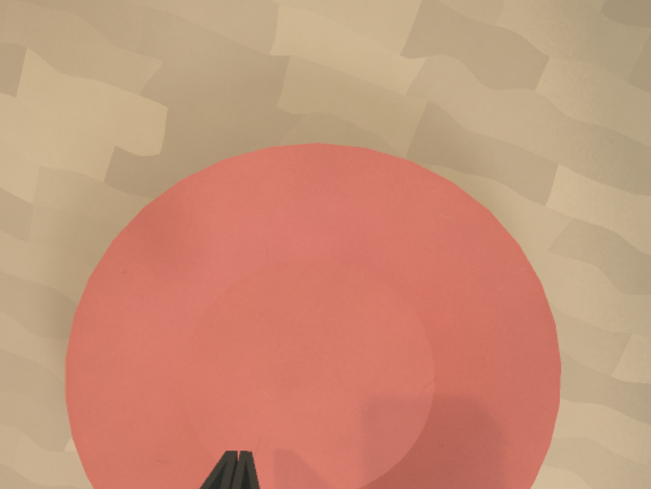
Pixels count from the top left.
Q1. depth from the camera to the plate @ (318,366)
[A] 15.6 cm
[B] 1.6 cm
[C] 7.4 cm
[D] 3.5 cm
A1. A

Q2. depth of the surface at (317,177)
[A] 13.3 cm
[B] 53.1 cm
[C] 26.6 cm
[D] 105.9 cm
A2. A

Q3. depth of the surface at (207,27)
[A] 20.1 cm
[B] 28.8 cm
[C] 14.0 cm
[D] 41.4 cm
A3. C

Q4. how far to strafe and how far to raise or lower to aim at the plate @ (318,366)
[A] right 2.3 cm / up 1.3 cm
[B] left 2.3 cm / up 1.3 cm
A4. A

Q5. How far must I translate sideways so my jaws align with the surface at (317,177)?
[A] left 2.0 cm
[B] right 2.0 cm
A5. B

